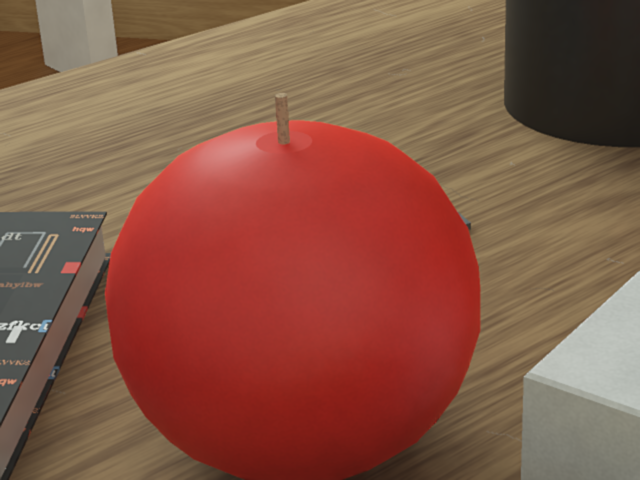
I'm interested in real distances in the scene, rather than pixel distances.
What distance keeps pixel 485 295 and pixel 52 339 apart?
0.378 feet

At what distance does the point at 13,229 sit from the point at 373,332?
15.9cm

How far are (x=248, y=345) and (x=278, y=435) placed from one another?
20mm

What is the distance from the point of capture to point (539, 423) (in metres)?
0.242

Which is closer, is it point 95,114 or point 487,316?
point 487,316

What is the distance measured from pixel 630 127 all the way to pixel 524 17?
51 mm

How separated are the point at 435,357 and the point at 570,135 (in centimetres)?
20.4

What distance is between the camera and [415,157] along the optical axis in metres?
0.444

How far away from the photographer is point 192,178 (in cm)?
26.8

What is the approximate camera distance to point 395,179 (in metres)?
0.268

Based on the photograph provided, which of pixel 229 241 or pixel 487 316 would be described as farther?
pixel 487 316

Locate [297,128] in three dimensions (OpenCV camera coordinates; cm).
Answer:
(-0.5, -2.3, 28.0)

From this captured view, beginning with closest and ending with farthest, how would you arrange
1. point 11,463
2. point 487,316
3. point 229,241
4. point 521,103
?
point 229,241 < point 11,463 < point 487,316 < point 521,103

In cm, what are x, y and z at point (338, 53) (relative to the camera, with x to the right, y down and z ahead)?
(0.7, -7.5, 53.8)

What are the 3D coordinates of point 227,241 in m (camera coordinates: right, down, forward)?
(-0.018, 0.000, 0.254)

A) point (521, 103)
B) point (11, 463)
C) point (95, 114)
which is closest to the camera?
point (11, 463)

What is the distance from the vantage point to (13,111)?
49.8 cm

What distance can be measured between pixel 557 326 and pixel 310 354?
11.4cm

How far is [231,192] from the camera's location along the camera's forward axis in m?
0.260

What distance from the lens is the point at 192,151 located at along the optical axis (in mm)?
282

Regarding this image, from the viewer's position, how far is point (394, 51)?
537mm

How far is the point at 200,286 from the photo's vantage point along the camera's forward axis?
25.3 centimetres
